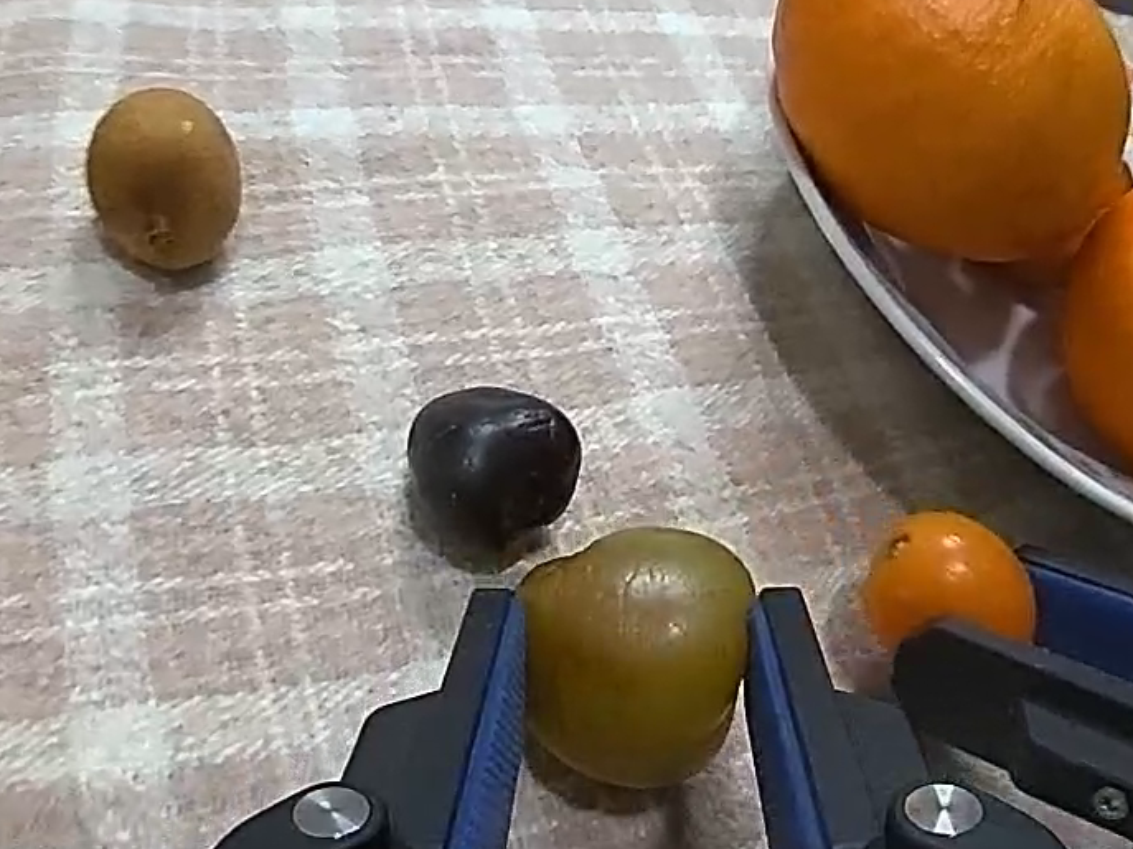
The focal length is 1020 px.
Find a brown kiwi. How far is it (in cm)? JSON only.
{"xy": [164, 175], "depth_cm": 14.6}
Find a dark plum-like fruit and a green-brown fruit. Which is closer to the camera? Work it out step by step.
Dark plum-like fruit: at (493, 464), depth ~ 14.0 cm
Green-brown fruit: at (642, 699), depth ~ 11.6 cm
Comparison: 11.6 < 14.0
Answer: green-brown fruit
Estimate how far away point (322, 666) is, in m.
0.131
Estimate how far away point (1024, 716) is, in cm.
12.0
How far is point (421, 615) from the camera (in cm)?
14.1
